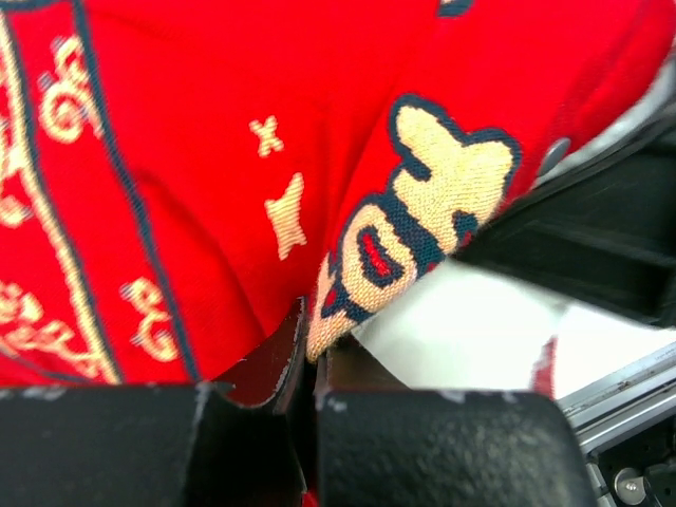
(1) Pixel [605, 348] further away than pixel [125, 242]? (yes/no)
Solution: yes
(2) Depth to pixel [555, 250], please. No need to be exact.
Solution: 158 mm
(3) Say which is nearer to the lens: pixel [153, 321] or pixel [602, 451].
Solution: pixel [153, 321]
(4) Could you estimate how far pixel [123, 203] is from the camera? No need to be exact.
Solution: 162 mm
